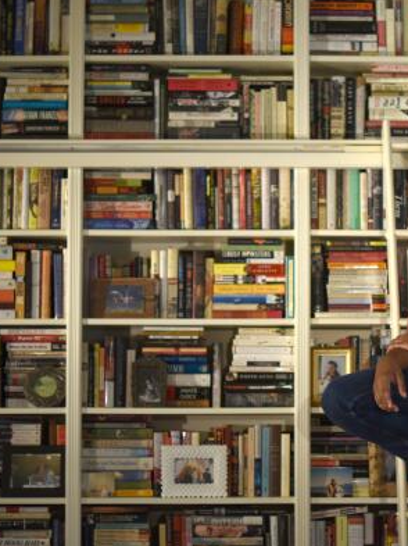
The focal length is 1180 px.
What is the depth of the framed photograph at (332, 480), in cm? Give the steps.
Endpoints: (311, 483), (354, 483)
Physical size: about 15.7 cm
Size in pixels = 354 - 311 = 43 px
Depth = focal length * physical size / size in pixels = 1180 * 15.7 / 43 = 430.8 cm
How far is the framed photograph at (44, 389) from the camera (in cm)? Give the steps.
Endpoints: (45, 365), (45, 407)
Physical size: about 15.3 cm
Size in pixels = 407 - 365 = 42 px
Depth = focal length * physical size / size in pixels = 1180 * 15.3 / 42 = 429.9 cm
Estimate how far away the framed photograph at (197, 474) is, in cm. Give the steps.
Endpoints: (160, 471), (227, 471)
Physical size: about 24.7 cm
Size in pixels = 227 - 160 = 67 px
Depth = focal length * physical size / size in pixels = 1180 * 24.7 / 67 = 435.0 cm
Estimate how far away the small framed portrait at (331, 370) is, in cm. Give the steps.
Endpoints: (317, 347), (317, 404)
Physical size: about 21.2 cm
Size in pixels = 404 - 347 = 57 px
Depth = focal length * physical size / size in pixels = 1180 * 21.2 / 57 = 438.9 cm
